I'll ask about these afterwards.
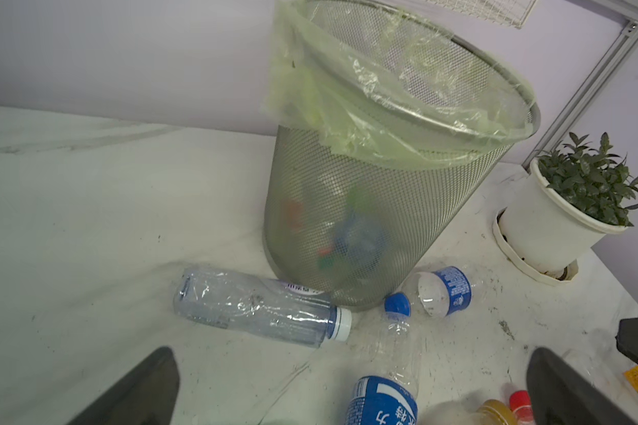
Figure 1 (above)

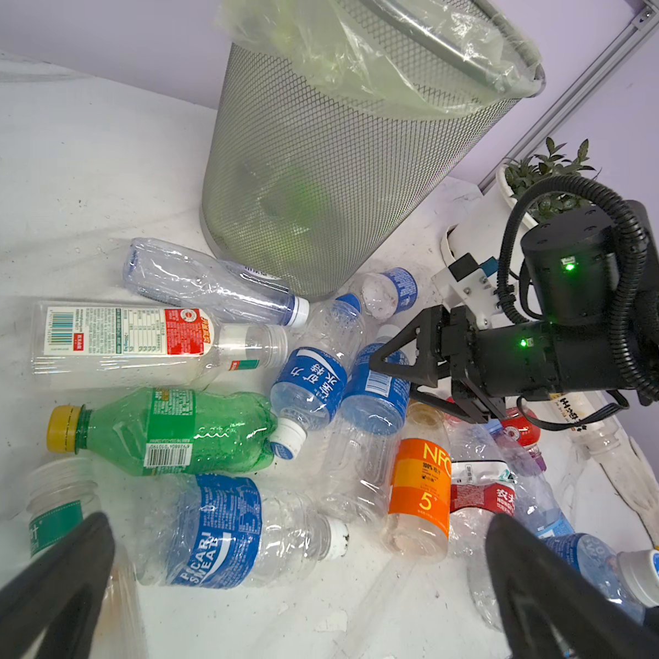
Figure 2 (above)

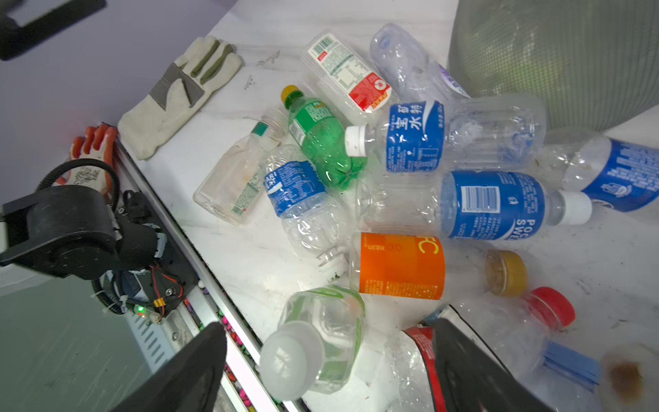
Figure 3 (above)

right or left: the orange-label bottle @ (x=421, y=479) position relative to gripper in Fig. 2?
right
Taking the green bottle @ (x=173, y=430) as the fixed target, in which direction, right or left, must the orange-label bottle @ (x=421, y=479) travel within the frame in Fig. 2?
left
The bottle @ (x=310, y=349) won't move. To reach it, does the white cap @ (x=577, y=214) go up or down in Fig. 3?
down
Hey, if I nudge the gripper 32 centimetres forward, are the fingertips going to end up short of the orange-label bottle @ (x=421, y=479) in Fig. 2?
no
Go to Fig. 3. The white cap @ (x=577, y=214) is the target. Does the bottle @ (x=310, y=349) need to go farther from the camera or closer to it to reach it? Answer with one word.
farther
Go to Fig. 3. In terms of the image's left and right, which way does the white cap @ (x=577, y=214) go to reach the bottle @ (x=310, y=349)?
left
